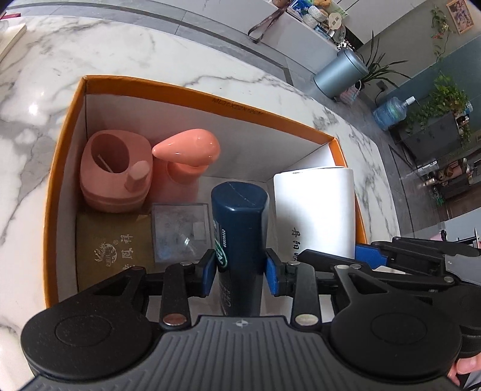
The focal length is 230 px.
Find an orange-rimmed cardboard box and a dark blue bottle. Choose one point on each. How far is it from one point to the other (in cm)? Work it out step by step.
Orange-rimmed cardboard box: pixel (208, 101), depth: about 12.7 cm
Dark blue bottle: pixel (240, 228), depth: about 10.3 cm
Offset in the image plane: about 7.6 cm
Depth offset = 12.7 - 10.3 = 2.4 cm
Distance = sqrt(offset in the image plane^2 + depth offset^2) = sqrt(7.6^2 + 2.4^2) = 8.0 cm
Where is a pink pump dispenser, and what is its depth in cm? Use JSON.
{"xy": [186, 147], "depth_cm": 11.6}
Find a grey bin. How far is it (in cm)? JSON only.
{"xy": [339, 72], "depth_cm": 131.9}
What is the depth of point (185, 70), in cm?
27.8
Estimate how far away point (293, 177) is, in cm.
15.4
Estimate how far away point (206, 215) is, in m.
0.173
